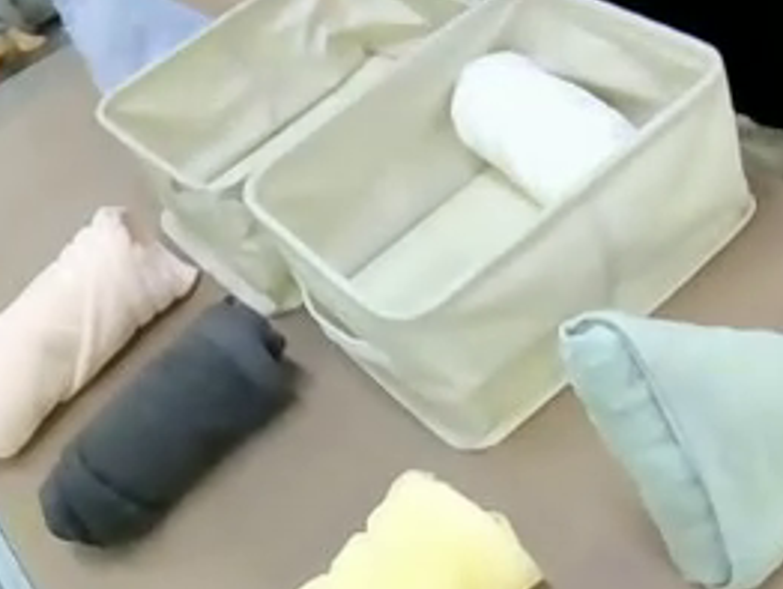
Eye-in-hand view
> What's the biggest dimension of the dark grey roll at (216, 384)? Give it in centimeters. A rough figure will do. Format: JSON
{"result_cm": 21}
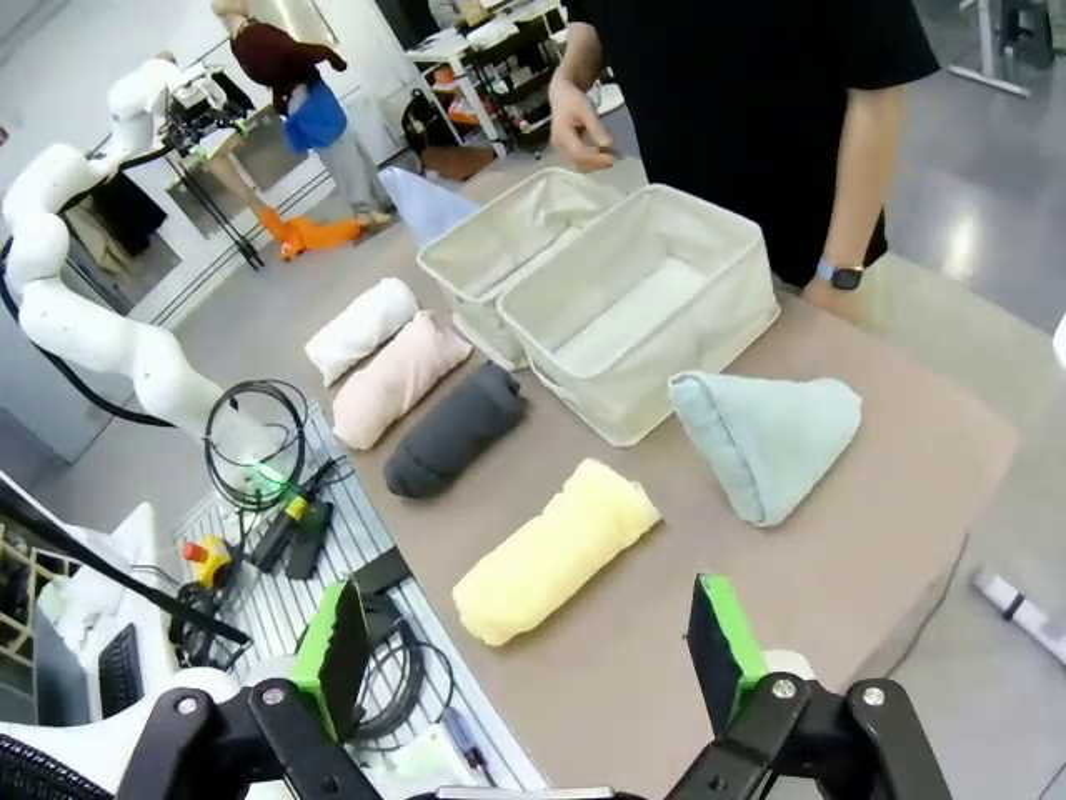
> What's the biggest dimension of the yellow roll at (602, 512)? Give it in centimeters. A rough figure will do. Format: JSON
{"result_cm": 22}
